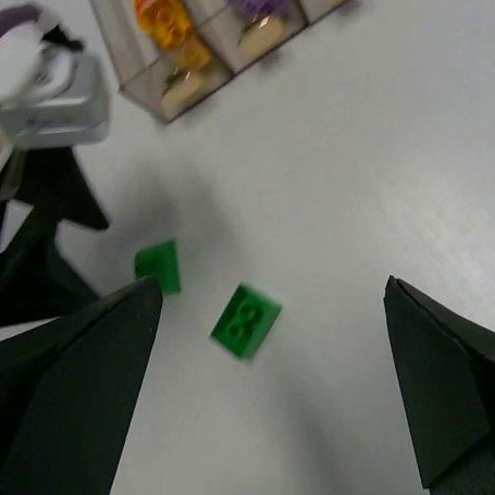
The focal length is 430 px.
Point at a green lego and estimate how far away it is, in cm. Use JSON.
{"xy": [245, 321], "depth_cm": 31.9}
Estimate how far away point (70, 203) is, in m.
0.32
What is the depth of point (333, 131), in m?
0.34
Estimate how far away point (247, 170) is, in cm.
36.6
